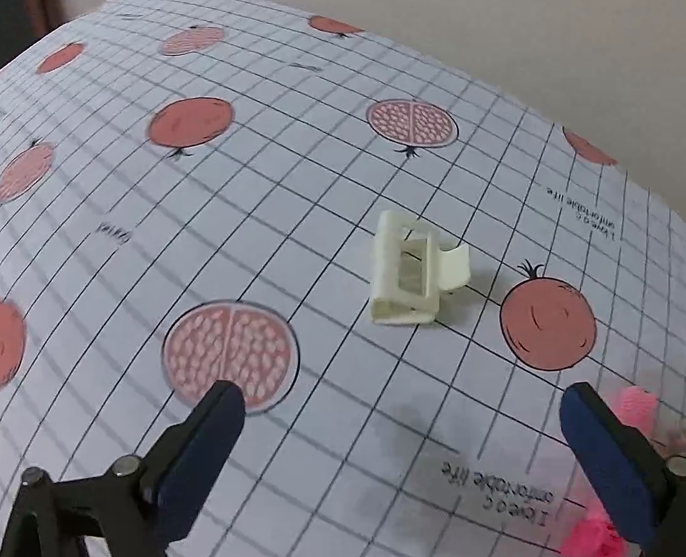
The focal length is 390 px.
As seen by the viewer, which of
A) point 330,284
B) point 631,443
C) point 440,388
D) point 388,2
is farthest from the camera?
point 388,2

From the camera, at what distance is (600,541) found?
0.122 m

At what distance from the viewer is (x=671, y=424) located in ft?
0.567

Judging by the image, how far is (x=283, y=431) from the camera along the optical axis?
17.0 cm

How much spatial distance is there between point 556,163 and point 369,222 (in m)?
0.179

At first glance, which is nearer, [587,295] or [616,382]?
[616,382]

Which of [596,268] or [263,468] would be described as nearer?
[263,468]

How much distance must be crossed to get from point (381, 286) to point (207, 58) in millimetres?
292

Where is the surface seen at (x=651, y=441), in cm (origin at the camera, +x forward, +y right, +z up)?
(16.8, 19.2, -10.7)

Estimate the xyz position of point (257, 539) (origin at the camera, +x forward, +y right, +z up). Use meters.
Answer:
(0.143, -0.044, -0.118)

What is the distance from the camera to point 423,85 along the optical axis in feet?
0.998

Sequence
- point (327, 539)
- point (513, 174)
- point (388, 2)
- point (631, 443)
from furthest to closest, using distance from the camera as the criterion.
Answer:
1. point (388, 2)
2. point (513, 174)
3. point (327, 539)
4. point (631, 443)

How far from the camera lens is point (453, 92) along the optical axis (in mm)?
304

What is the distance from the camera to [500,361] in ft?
0.630

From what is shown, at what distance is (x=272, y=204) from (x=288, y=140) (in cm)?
5.9

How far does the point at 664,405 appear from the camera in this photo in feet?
0.590

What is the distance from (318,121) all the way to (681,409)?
0.342 meters

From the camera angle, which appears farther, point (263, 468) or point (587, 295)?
point (587, 295)

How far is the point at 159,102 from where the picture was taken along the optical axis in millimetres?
273

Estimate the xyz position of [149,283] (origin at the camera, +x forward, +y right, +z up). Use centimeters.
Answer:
(19.9, -11.1, -0.3)

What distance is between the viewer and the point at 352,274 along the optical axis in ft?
0.693

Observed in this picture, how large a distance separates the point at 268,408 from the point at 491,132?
26.4 centimetres

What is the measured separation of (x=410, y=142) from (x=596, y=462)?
0.799 ft
